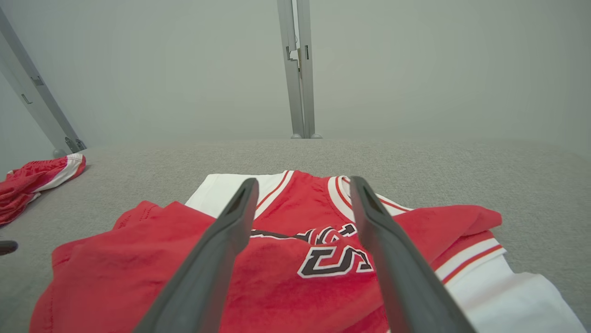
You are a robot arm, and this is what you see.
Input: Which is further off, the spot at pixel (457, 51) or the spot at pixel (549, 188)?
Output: spot at pixel (457, 51)
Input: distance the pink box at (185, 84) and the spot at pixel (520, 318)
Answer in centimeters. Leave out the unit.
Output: not visible
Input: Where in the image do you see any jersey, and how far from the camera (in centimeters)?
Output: (138, 259), 17.8 cm
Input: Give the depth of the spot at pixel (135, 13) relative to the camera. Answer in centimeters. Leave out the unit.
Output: 64.8
